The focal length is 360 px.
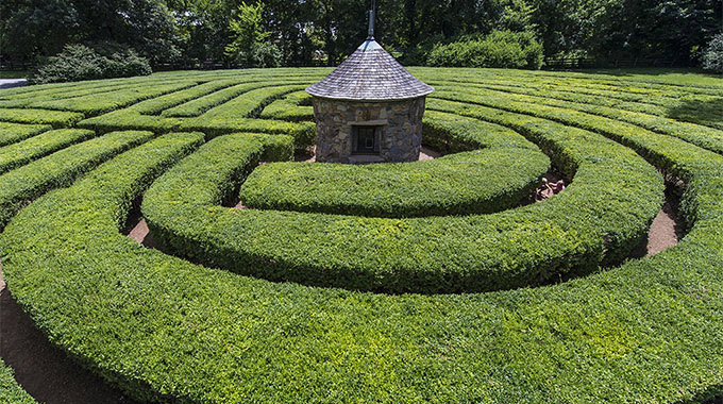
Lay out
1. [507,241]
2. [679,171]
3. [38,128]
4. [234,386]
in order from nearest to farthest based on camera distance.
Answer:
1. [234,386]
2. [507,241]
3. [679,171]
4. [38,128]

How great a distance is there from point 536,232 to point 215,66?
44.3m

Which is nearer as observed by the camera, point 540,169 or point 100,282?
point 100,282

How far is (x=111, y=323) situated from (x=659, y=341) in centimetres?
734

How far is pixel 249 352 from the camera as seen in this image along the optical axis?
15.1 feet

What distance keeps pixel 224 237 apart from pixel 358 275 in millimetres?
2687

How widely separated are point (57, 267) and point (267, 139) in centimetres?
749

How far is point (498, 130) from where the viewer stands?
13.6 m

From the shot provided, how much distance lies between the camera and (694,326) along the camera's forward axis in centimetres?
490

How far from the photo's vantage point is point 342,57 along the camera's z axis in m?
42.9

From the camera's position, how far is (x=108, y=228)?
289 inches

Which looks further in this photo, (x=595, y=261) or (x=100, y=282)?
(x=595, y=261)

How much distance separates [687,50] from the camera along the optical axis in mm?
34719

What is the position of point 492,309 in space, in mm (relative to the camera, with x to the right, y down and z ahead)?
(1900, 1561, 5230)

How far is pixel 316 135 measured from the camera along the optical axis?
43.5ft

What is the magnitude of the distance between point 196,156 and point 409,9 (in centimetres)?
3760

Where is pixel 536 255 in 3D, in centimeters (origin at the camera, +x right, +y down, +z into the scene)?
(307, 94, 634)

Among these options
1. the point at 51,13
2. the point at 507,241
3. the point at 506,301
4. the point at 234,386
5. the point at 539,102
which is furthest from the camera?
the point at 51,13

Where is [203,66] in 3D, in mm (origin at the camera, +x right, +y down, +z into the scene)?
(-18518, -15900, 42406)

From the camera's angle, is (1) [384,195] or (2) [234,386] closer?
(2) [234,386]

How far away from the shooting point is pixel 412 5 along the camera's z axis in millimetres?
40562

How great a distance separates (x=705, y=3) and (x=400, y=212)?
1649 inches

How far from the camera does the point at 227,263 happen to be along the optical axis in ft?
22.2
